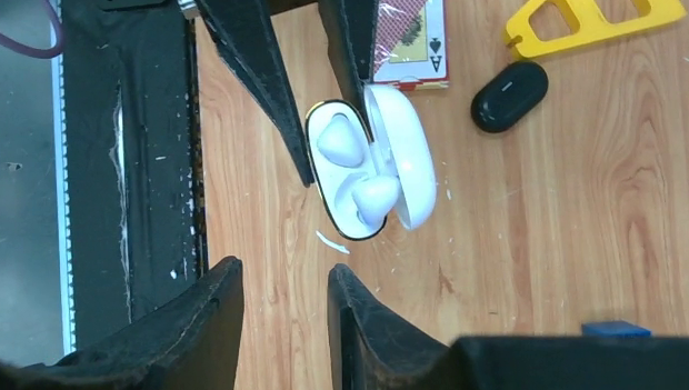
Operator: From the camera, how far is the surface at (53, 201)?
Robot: 416 millimetres.
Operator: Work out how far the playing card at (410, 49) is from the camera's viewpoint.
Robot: 398 millimetres.
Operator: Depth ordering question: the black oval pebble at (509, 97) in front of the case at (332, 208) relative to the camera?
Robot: No.
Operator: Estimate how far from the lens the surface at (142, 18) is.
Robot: 423 millimetres.
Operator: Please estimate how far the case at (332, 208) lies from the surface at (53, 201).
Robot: 357 millimetres.
